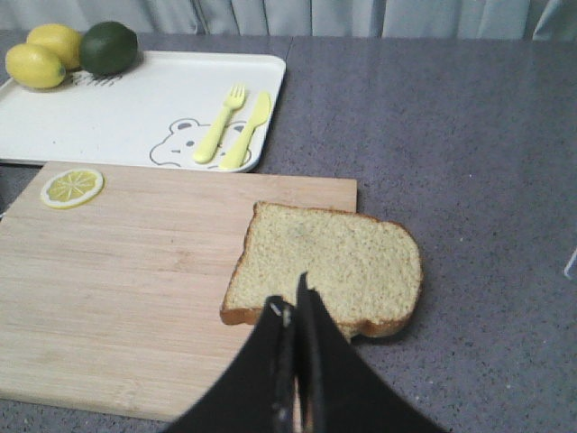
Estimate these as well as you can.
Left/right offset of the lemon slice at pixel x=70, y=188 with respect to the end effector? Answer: 22 centimeters to the left
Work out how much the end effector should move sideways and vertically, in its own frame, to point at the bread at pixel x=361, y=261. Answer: 5 centimeters to the right, 9 centimeters down
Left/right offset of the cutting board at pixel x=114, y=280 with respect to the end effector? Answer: 14 centimeters to the left
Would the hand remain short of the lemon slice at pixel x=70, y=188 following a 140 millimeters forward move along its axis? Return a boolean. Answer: true
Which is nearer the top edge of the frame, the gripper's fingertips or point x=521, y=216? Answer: point x=521, y=216
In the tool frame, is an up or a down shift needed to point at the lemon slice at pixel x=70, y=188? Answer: down
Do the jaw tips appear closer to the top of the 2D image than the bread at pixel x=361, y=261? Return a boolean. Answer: false
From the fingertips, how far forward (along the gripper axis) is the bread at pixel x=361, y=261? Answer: about 21 centimeters
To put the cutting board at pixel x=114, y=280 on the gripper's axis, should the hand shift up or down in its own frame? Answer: down
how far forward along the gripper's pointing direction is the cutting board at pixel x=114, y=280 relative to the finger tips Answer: about 22 centimeters
